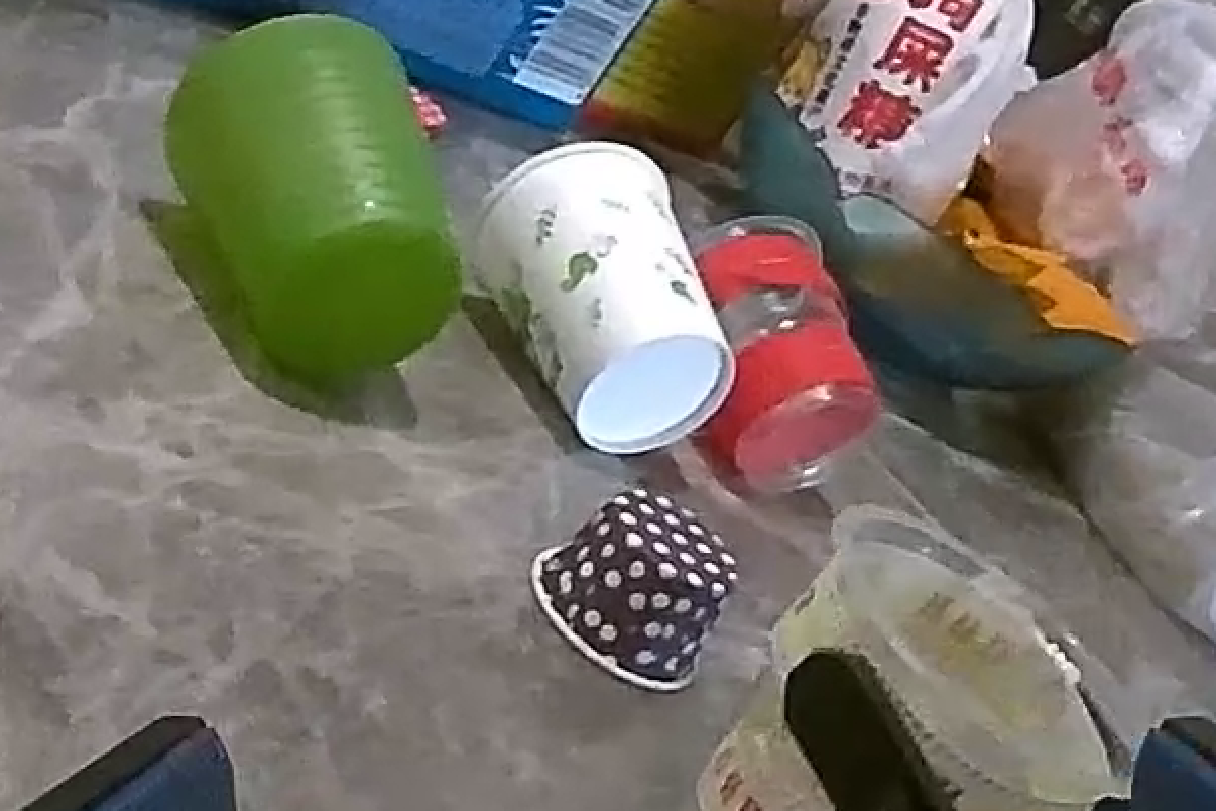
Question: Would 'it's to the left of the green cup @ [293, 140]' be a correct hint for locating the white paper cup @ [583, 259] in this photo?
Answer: No.

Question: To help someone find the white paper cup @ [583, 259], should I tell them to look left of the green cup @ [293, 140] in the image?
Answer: No.

